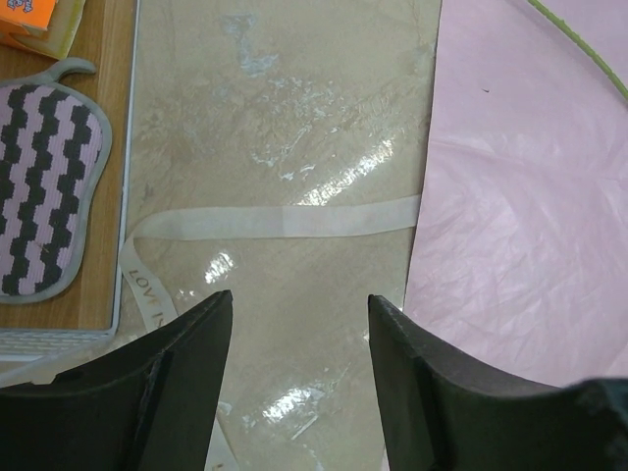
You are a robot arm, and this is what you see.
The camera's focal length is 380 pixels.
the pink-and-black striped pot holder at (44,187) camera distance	26 cm
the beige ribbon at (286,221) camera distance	30 cm
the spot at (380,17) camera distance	33 cm
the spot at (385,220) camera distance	31 cm
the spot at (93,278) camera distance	27 cm
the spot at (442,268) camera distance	31 cm
